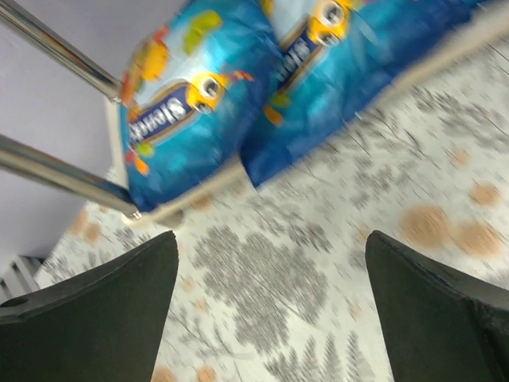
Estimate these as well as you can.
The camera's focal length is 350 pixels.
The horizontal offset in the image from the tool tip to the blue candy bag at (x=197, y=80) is 0.062 m left.
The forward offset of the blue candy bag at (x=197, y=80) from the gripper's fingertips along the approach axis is 0.179 m.
